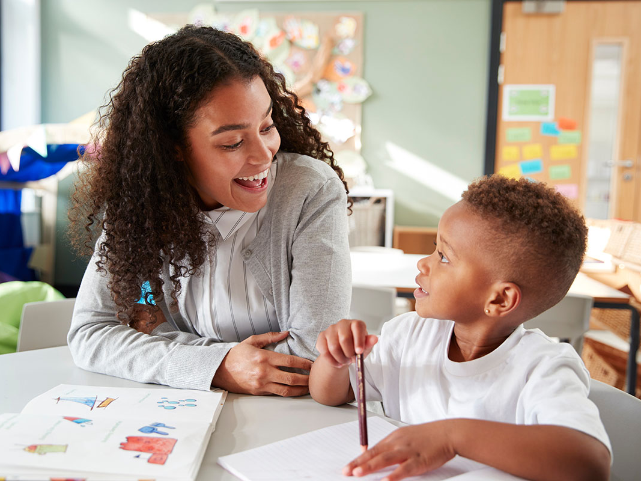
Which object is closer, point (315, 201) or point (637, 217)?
point (315, 201)

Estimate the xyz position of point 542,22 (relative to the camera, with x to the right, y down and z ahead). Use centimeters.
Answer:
(160, -157, 395)

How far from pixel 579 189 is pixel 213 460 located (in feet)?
12.9

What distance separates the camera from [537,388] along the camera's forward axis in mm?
719

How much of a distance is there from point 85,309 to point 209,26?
627 mm

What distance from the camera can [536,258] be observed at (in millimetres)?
798

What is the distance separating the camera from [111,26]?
172 inches

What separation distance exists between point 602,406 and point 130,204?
91 centimetres

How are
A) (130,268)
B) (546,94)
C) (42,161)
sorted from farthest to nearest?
(546,94) > (42,161) > (130,268)

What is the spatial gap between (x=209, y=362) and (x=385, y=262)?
72.0 inches

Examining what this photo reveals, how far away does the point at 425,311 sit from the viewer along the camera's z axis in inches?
33.6

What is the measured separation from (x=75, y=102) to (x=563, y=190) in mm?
3852

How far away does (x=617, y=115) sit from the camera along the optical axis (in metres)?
3.91

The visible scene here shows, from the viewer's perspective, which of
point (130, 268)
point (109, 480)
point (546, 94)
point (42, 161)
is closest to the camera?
point (109, 480)

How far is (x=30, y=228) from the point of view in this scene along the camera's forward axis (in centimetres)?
402

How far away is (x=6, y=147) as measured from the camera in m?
2.95

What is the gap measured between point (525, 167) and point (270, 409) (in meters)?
3.69

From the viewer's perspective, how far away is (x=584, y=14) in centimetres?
390

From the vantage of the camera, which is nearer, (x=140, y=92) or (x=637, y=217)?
(x=140, y=92)

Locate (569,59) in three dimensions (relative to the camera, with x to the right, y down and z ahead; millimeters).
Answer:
(1790, -1299, 3942)

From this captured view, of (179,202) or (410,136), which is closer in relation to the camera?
(179,202)

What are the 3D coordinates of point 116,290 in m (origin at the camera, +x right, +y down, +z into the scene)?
(-0.39, 0.10, 1.05)

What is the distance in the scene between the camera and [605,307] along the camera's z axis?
1.97m
